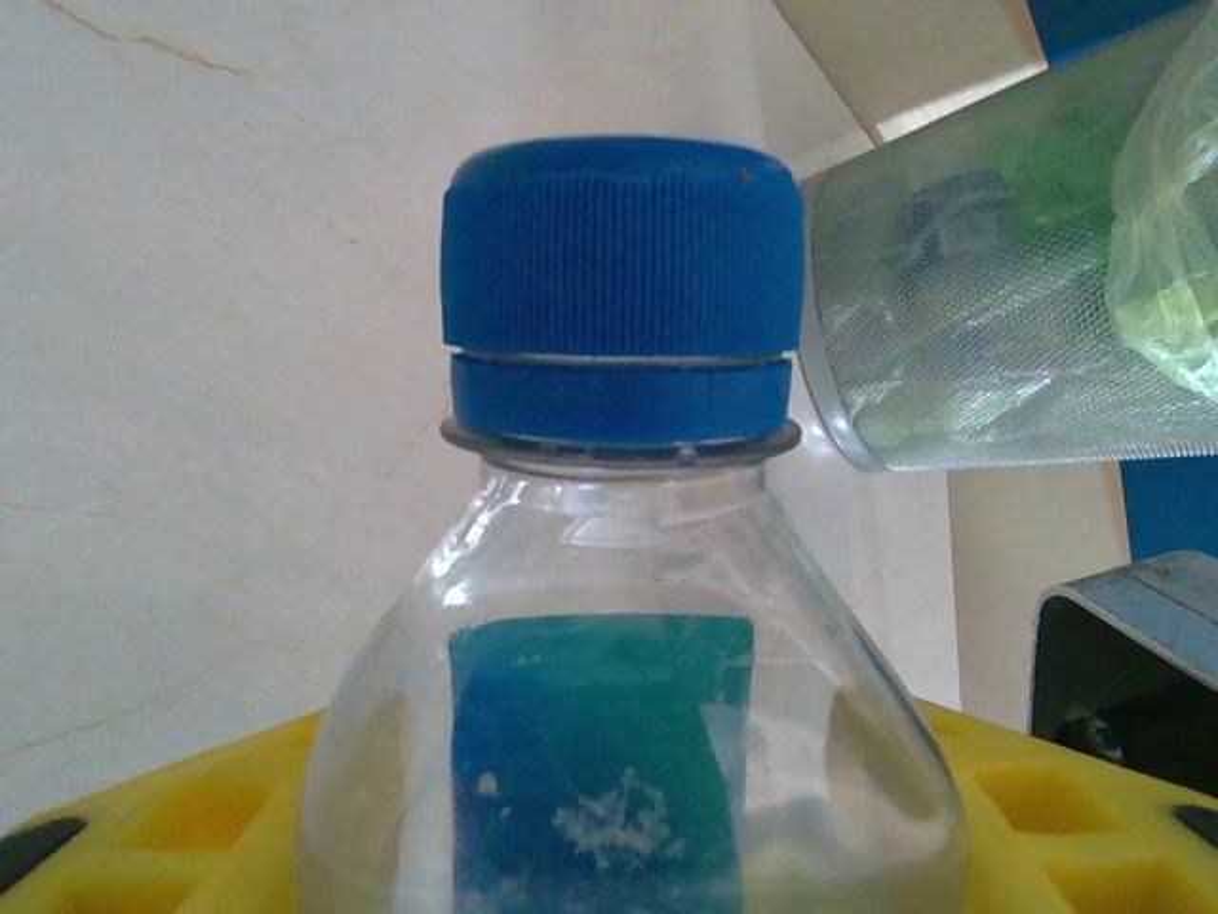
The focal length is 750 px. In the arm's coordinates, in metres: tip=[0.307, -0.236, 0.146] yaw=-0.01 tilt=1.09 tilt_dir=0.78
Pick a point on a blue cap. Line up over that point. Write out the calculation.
Blue cap: pixel (619, 250)
Where the gripper would land: (177, 694)
Gap right in the picture ≈ -0.032 m (as if seen from straight overhead; perspective puts the point's pixel right of the landing spot)
Gap up in the picture ≈ 0.044 m
Picture right, in the arm's axes = (cos(yaw), sin(yaw)) = (cos(-0.01), sin(-0.01)) = (1.000, -0.010)
Picture up, in the arm's axes = (-sin(yaw), cos(yaw)) = (0.010, 1.000)
Move = gap right × picture right + gap up × picture up = -0.032 × (1.000, -0.010) + 0.044 × (0.010, 1.000) = (-0.032, 0.044) m
New position = tip + move = (0.307, -0.236) + (-0.032, 0.044) = (0.275, -0.192) m
Length of the move = √((-0.032)² + 0.044²) = 0.054 m
Already lined up (within 0.02 m)? 0.054 ≥ 0.02, so no
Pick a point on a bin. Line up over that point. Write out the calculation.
Bin: pixel (1009, 305)
Where the gripper would land: (177, 694)
Gap right in the picture ≈ 0.318 m
Gap up in the picture ≈ 0.169 m
Picture right, in the arm's axes = (cos(yaw), sin(yaw)) = (cos(-0.01), sin(-0.01)) = (1.000, -0.010)
Picture up, in the arm's axes = (-sin(yaw), cos(yaw)) = (0.010, 1.000)
Move = gap right × picture right + gap up × picture up = 0.318 × (1.000, -0.010) + 0.169 × (0.010, 1.000) = (0.320, 0.166) m
New position = tip + move = (0.307, -0.236) + (0.320, 0.166) = (0.627, -0.070) m
Length of the move = √(0.320² + 0.166²) = 0.360 m
Already lined up (within 0.02 m)? 0.360 ≥ 0.02, so no
